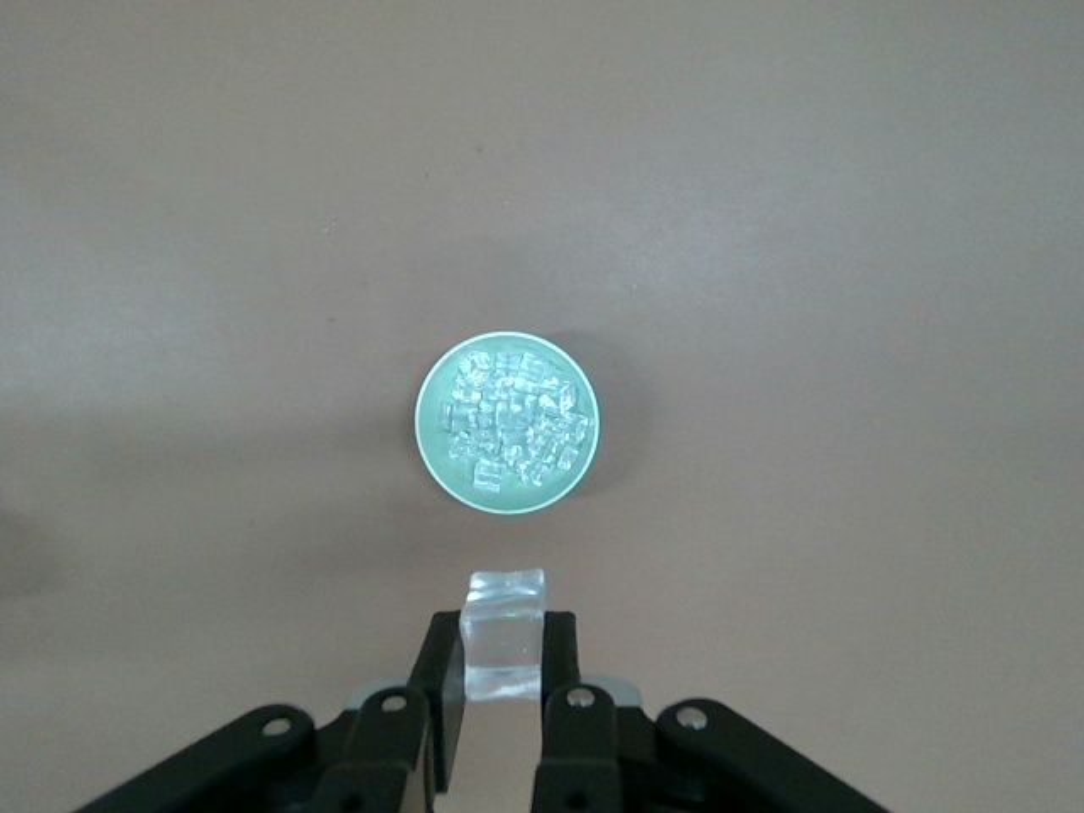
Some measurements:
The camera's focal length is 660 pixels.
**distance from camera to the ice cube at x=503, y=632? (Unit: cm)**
It's roughly 14.4 centimeters from the lens.

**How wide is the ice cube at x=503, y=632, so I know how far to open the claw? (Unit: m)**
Just about 0.018 meters.

